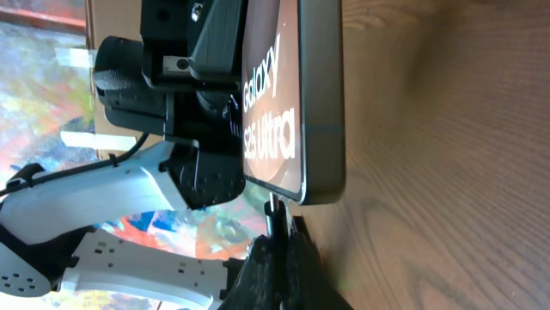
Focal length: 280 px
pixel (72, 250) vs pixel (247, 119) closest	Pixel (247, 119)
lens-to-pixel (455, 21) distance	229 mm
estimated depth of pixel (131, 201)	256 mm
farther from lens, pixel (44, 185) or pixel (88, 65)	Pixel (88, 65)
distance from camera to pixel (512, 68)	176 mm
